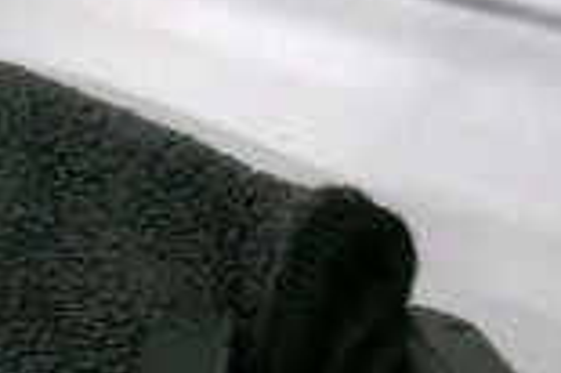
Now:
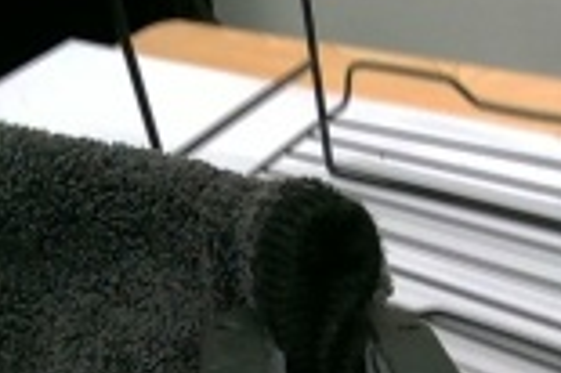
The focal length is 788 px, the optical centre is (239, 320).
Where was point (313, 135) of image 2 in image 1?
out of view
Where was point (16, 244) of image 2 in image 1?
moved
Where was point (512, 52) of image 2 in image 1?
out of view
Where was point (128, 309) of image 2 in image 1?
moved
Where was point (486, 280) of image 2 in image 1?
out of view
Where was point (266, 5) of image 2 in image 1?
out of view
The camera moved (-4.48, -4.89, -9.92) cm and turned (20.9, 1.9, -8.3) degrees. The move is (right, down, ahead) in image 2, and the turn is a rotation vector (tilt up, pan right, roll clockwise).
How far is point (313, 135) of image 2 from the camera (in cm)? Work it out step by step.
Match in image 1: out of view, so can't triangulate
Depth ≈ 44.6 cm
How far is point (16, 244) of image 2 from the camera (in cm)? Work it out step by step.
Match in image 1: it moved, so can't triangulate
Depth ≈ 13.8 cm
